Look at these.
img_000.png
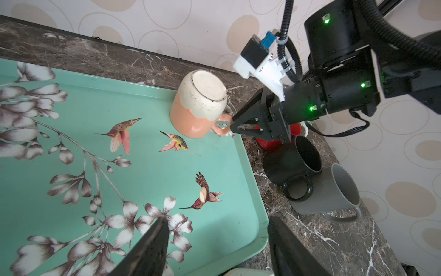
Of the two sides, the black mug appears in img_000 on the right.
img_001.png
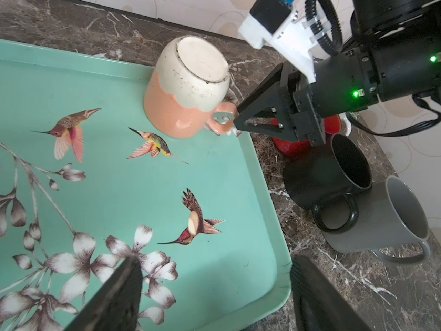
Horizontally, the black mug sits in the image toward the right.
